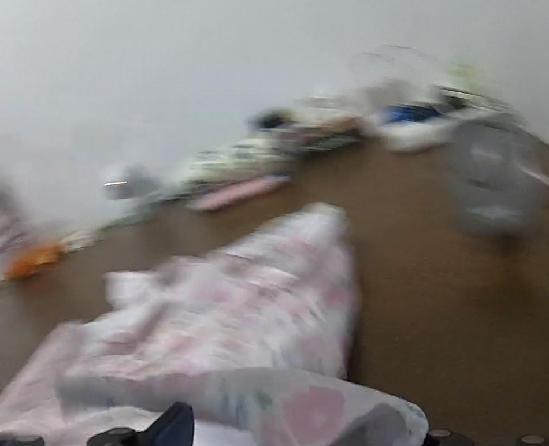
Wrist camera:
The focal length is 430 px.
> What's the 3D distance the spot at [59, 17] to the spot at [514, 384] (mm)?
1070 mm
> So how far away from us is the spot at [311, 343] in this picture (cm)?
25.1 cm
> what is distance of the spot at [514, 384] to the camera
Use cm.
19.5 cm
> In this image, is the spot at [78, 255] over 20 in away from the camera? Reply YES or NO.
YES
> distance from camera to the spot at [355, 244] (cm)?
42.2 cm
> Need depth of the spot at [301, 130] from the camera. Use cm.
77.0 cm
